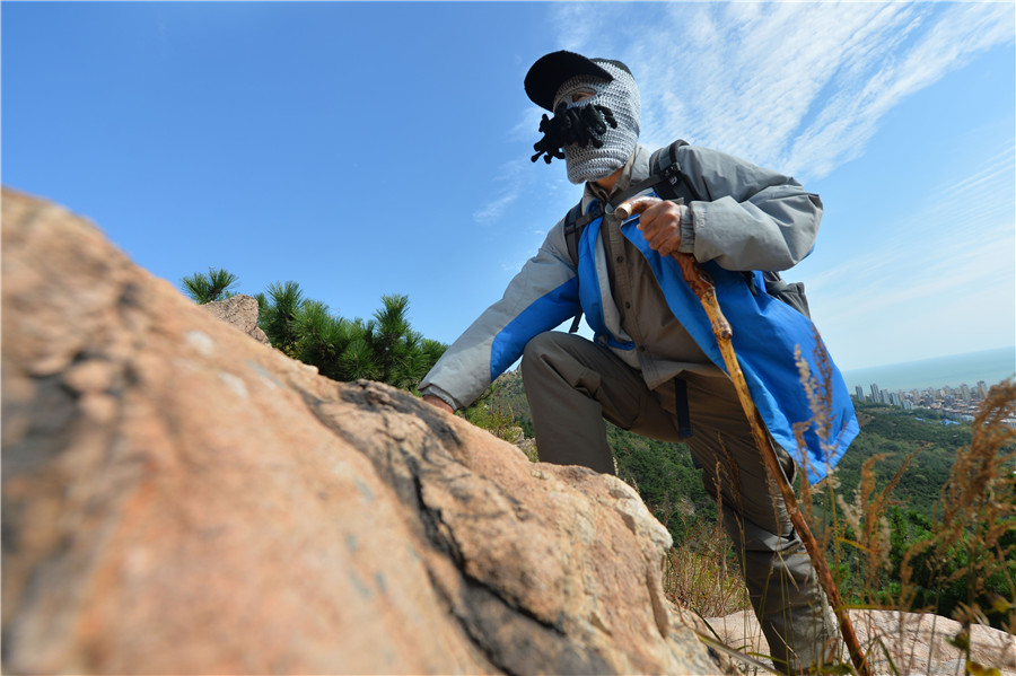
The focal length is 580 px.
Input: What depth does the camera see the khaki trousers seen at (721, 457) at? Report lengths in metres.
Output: The khaki trousers seen at (721, 457) has a depth from the camera of 1.177 m.
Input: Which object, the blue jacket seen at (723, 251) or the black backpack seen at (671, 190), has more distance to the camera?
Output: Between the blue jacket seen at (723, 251) and the black backpack seen at (671, 190), the more distant from the lens is the black backpack.
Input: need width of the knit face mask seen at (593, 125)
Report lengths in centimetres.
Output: The span of the knit face mask seen at (593, 125) from edge to edge is 20.8 cm.
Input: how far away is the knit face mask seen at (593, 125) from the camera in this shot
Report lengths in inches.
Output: Along the camera's viewing axis, the knit face mask seen at (593, 125) is 49.0 in out.
